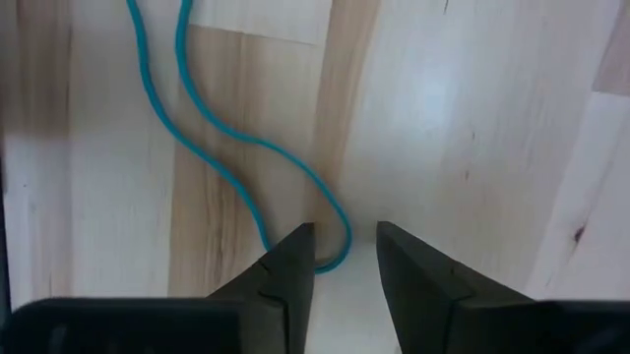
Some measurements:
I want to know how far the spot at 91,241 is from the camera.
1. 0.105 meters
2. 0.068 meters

1. 0.105 meters

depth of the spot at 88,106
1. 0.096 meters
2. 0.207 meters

1. 0.096 meters

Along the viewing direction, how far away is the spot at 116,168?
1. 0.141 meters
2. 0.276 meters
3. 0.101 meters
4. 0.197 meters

3. 0.101 meters

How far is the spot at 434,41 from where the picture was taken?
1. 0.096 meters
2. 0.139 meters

1. 0.096 meters

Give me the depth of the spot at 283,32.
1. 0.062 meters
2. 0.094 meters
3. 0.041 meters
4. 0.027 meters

2. 0.094 meters

